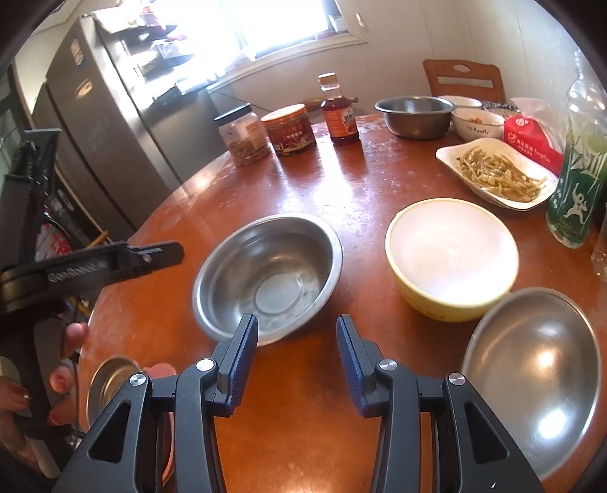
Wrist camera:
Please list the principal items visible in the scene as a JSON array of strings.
["metal bowls", "yellow bowl", "white dish of food", "jars", "sauce bottle", "green and clear glass bottle", "wooden chair", "refrigerator", "window", "table", "black gripper"]
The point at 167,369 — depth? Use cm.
17.2 centimetres
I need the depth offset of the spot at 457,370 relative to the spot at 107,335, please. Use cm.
-15.5 centimetres
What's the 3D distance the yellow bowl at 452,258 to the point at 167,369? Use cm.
28.4 centimetres
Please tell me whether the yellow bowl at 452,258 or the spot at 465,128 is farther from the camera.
The spot at 465,128
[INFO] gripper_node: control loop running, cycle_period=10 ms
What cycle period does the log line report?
The reported cycle period is 10 ms.
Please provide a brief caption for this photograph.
Robotic grippers at a dining table
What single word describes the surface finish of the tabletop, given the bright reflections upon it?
Glossy
